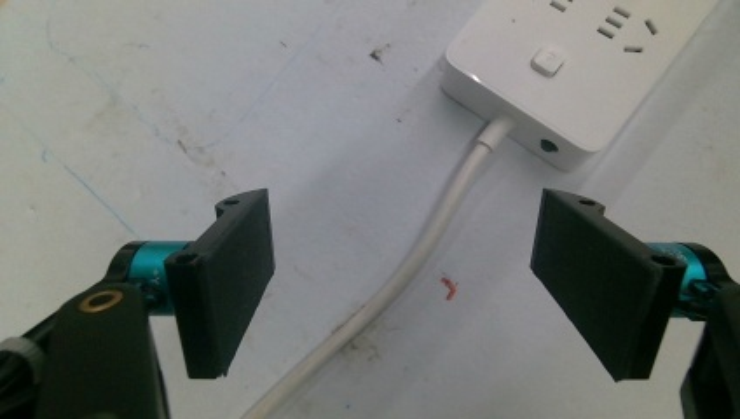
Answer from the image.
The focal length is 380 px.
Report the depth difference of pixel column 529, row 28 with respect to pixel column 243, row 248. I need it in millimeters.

About 88 mm

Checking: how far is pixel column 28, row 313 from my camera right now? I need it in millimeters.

About 219 mm

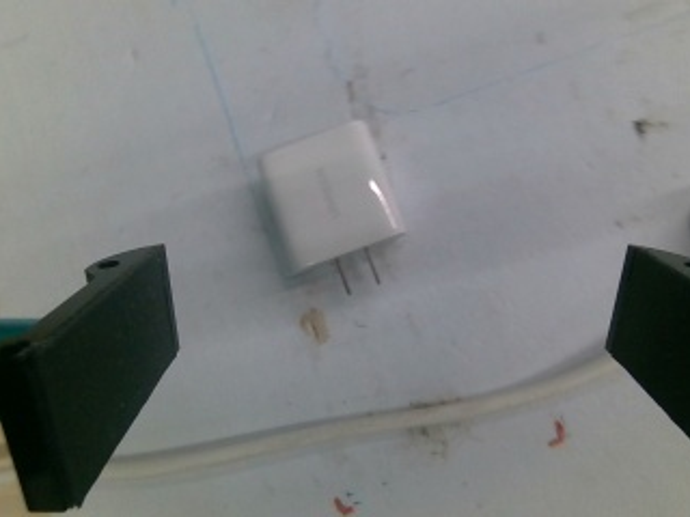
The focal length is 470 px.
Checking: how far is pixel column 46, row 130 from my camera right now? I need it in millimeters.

About 222 mm

